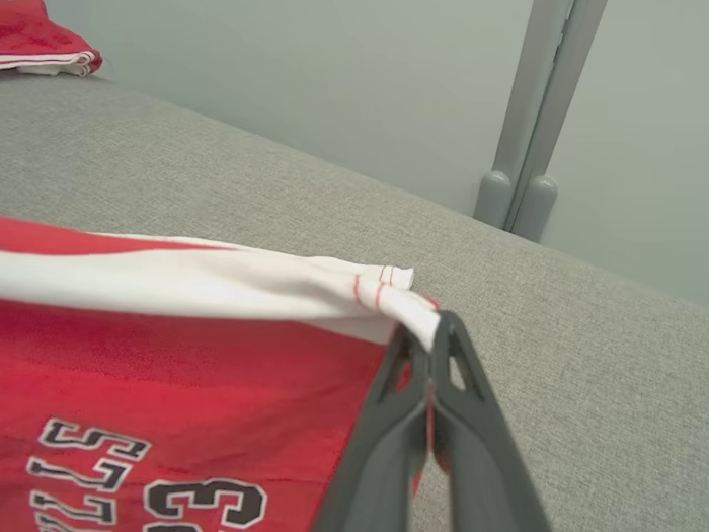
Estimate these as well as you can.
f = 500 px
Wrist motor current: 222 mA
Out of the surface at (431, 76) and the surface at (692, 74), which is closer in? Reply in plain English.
Of the surface at (431, 76) and the surface at (692, 74), the one in front from the camera's view is the surface at (692, 74).
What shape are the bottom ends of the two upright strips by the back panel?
Rounded
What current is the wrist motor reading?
222 mA
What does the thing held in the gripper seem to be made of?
Fabric
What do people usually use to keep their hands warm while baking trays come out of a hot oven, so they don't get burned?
Oven mitts
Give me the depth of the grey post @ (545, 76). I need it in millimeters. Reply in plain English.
The estimated depth of the grey post @ (545, 76) from the camera is 536mm.
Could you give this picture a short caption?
Gripper pinching a red and white jersey
